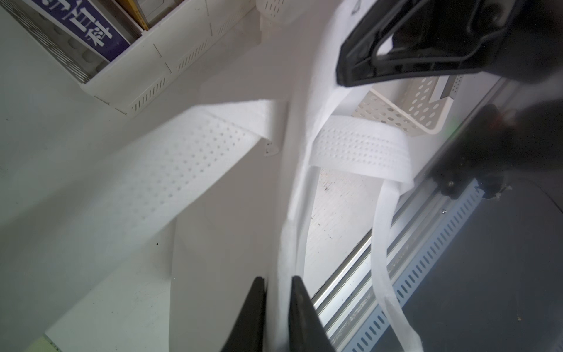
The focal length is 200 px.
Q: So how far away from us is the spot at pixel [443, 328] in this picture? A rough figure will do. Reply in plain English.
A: Estimated at 14 in.
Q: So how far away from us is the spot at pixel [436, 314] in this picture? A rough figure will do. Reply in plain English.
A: Estimated at 14 in.
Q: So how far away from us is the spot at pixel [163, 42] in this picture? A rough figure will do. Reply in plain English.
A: Estimated at 9 in.
